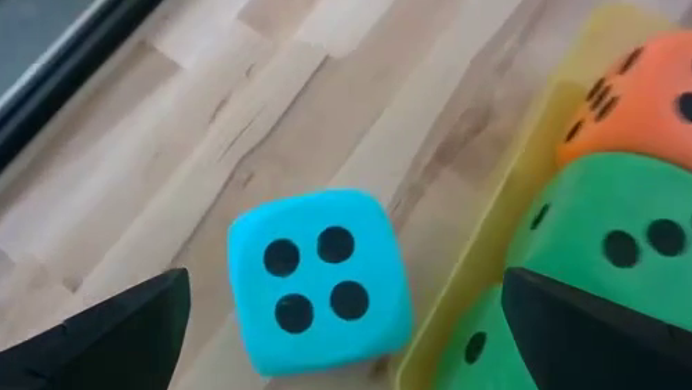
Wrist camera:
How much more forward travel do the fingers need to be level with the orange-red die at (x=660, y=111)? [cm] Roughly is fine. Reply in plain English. Measured along the approach axis, the fingertips are short of the orange-red die at (x=660, y=111) by 12 centimetres.
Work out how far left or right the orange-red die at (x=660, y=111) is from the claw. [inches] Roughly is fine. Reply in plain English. Centering the tool tip on the orange-red die at (x=660, y=111) calls for a sideways translation of 6 inches to the right.
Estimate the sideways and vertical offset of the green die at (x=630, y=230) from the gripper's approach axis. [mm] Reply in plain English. Aligning the claw with the green die at (x=630, y=230) in the gripper's frame takes 135 millimetres to the right and 23 millimetres down.
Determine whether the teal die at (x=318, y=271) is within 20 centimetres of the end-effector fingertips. yes
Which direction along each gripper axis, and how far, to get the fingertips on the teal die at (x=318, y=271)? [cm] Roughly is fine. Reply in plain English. Measured from the fingertips in the tool frame, the teal die at (x=318, y=271) lies 1 centimetre to the left, 4 centimetres down and 8 centimetres forward.
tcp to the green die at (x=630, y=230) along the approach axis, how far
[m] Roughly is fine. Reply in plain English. The fingertips would come level with the green die at (x=630, y=230) after a forward move of 0.09 metres.
